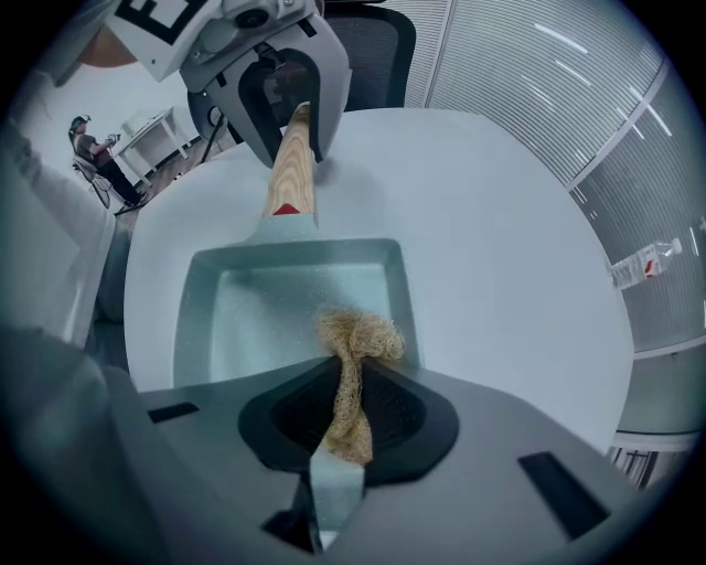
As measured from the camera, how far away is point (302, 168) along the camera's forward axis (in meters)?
0.108

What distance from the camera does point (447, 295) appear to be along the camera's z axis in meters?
0.129

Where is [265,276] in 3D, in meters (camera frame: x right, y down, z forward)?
(-0.073, -0.003, 0.125)

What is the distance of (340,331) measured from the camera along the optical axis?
4.46 inches

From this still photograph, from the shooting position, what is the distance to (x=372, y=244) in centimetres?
11.2

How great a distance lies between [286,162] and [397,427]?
0.181 m

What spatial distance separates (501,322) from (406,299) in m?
0.105

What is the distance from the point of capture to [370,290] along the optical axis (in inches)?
4.94

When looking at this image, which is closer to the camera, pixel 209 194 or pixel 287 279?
pixel 287 279

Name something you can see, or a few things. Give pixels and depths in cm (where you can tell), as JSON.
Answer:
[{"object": "square pale-green pan", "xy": [281, 304], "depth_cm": 12.0}, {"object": "round white table", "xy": [496, 222], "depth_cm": 16.0}, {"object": "black chair", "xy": [370, 50]}]

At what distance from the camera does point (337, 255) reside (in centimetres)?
11.9

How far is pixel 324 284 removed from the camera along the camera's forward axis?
0.125 metres

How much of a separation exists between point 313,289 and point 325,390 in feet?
0.227

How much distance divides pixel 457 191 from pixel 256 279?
23.5 centimetres

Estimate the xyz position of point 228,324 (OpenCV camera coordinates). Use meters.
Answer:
(-0.101, 0.036, 0.112)

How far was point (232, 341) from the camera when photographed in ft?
0.356

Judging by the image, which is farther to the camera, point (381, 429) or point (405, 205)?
point (405, 205)

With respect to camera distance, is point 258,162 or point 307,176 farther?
point 258,162
